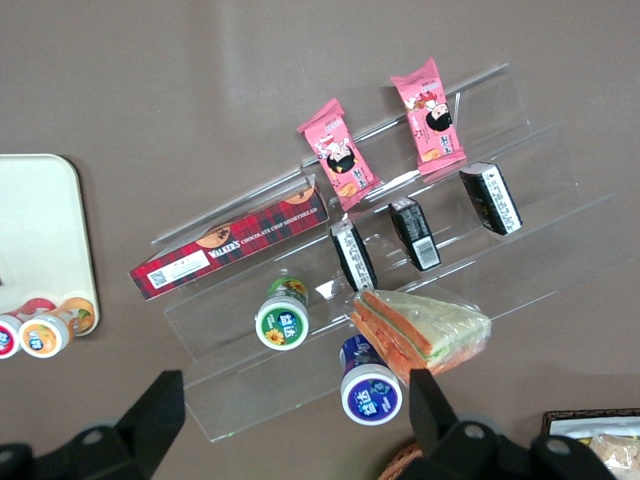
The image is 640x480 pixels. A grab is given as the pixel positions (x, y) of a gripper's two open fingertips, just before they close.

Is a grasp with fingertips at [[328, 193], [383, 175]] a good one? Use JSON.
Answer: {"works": false, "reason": "blocked"}

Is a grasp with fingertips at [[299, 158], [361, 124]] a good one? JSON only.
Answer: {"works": true}

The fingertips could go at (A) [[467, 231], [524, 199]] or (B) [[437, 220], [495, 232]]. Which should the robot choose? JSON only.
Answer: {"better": "A", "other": "finger_hits_object"}

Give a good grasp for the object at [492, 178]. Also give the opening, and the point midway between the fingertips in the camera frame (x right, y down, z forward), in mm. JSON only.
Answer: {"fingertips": [[462, 208], [511, 181]], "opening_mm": 60, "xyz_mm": [178, -50, 422]}

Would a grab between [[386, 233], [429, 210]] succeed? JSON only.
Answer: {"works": true}

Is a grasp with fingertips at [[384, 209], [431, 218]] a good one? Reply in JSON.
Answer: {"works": true}

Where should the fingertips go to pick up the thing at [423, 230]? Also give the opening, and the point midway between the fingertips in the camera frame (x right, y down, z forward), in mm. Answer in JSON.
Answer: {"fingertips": [[380, 234], [442, 229]], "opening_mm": 69, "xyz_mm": [97, -9, 431]}

